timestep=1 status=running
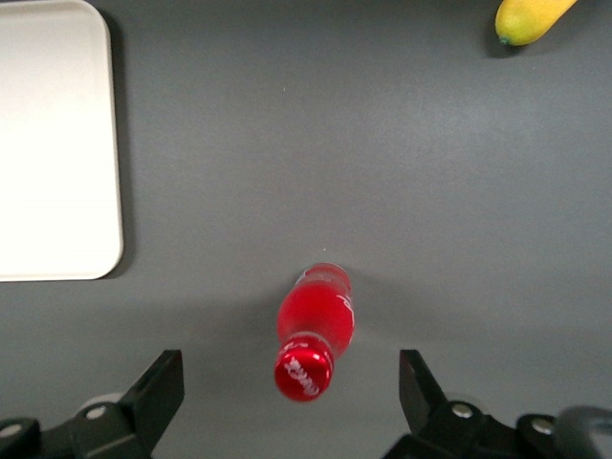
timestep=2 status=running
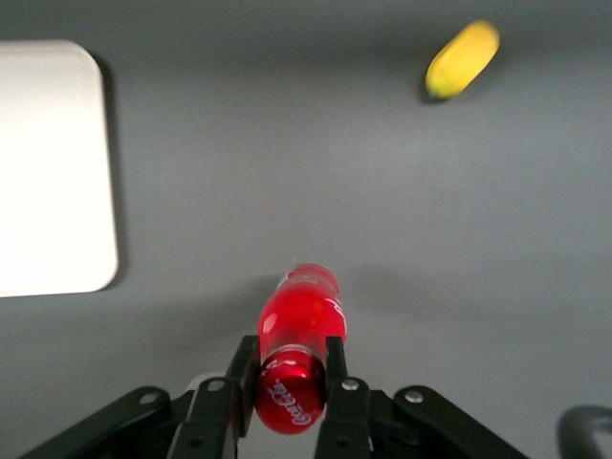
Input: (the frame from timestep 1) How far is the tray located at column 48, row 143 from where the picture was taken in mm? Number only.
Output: 347
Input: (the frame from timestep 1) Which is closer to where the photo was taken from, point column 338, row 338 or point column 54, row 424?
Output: point column 338, row 338
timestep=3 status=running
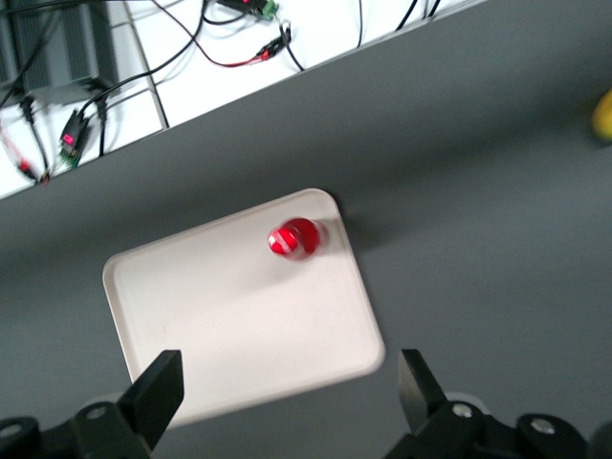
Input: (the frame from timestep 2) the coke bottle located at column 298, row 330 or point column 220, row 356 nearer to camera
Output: coke bottle located at column 298, row 330
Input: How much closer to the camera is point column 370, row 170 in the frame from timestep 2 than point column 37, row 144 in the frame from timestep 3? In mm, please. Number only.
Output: 187
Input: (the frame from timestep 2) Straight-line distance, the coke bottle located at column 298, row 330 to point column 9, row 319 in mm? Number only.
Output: 398
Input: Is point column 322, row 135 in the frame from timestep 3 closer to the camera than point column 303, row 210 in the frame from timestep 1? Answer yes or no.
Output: No
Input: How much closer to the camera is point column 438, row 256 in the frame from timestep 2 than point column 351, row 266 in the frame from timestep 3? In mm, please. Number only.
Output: 95
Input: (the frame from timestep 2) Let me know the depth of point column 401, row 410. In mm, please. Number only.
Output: 100
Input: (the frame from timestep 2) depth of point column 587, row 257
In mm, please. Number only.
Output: 434
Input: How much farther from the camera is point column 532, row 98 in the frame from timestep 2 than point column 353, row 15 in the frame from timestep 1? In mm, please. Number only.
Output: 91
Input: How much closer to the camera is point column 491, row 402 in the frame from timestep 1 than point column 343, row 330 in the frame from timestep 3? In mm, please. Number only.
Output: 181
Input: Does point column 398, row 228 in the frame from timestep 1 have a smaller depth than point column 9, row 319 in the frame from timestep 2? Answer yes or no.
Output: Yes
